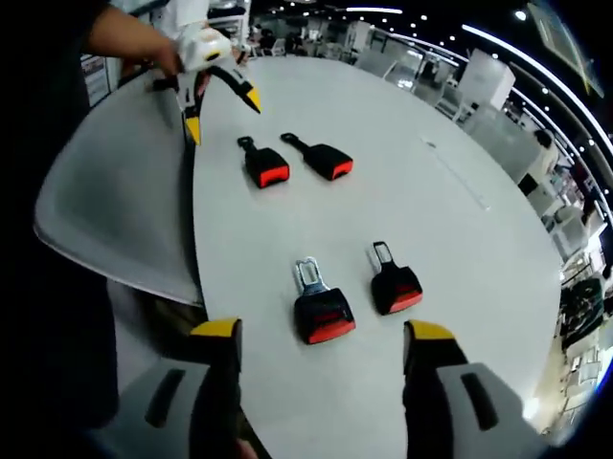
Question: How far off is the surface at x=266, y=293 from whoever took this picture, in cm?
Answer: 19.9cm

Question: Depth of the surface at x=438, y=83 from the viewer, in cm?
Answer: 272.4cm

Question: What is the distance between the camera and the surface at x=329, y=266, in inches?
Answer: 9.0in

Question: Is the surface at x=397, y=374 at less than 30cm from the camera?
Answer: Yes

